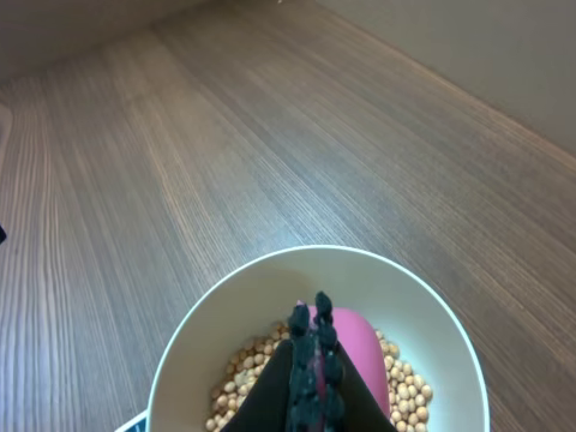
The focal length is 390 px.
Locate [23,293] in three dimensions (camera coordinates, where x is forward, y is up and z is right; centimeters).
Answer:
(40.9, -7.9, -26.8)

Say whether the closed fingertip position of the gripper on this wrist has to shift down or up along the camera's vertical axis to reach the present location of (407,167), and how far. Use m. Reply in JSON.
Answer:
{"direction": "up", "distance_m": 0.086}

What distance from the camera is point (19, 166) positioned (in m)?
0.558

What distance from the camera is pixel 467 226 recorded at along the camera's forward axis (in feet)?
1.137

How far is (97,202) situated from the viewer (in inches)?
18.66

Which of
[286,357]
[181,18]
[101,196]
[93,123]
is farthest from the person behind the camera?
[181,18]

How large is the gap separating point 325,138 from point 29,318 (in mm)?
358

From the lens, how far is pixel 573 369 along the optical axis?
10.17 inches

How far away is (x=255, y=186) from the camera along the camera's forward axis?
17.14 inches

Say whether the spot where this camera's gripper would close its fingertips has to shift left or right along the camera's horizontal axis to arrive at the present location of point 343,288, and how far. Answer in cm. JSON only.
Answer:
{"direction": "right", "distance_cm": 3.1}

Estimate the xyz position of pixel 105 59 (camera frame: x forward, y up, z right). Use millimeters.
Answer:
(720, 283, -329)

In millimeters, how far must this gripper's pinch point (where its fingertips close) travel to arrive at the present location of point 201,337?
160

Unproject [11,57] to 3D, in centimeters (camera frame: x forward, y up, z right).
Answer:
(71.5, 28.2, -48.9)

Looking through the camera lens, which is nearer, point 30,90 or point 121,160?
point 121,160

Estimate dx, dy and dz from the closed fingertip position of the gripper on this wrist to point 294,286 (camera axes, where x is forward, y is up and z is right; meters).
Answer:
(0.164, -0.012, -0.001)

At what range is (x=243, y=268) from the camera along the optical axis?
242 mm

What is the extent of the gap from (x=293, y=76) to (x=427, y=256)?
13.66 inches

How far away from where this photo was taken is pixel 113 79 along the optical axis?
66.2 cm

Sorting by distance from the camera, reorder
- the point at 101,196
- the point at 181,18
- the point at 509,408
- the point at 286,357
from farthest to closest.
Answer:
the point at 181,18, the point at 101,196, the point at 509,408, the point at 286,357

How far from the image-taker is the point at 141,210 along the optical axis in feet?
1.472

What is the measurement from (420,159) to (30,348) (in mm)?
420

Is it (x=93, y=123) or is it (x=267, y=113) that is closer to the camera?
(x=267, y=113)

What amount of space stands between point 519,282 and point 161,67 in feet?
2.004

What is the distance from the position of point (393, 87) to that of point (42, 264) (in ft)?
1.513

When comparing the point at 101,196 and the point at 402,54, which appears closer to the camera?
the point at 101,196

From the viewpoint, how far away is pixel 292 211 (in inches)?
15.81

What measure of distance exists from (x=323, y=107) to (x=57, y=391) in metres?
0.409
